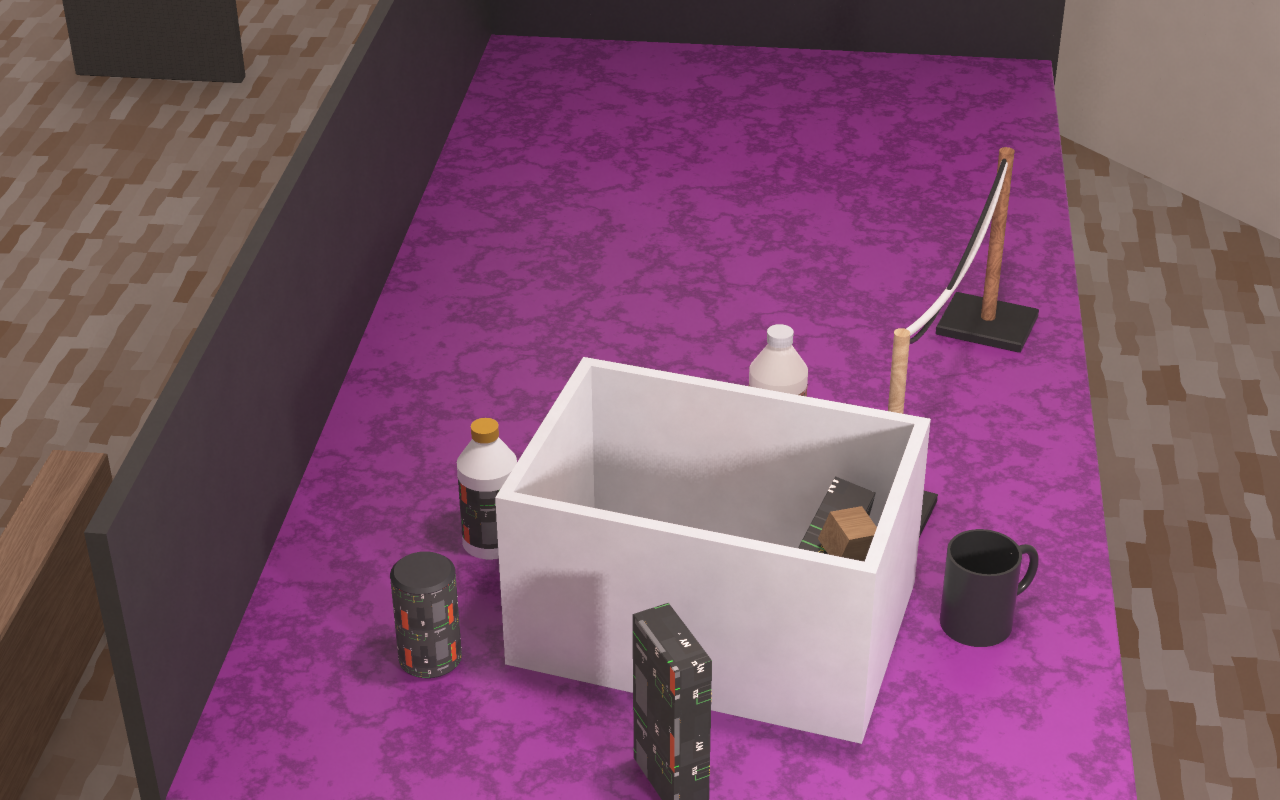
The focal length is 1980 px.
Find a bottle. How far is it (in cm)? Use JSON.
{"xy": [482, 487], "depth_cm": 215.3}
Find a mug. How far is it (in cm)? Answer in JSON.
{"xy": [983, 586], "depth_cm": 204.1}
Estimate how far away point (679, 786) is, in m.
1.870
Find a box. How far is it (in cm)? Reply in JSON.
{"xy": [671, 705], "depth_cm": 181.5}
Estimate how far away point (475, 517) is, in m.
2.180
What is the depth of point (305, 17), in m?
5.400
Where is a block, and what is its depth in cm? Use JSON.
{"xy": [848, 533], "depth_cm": 196.9}
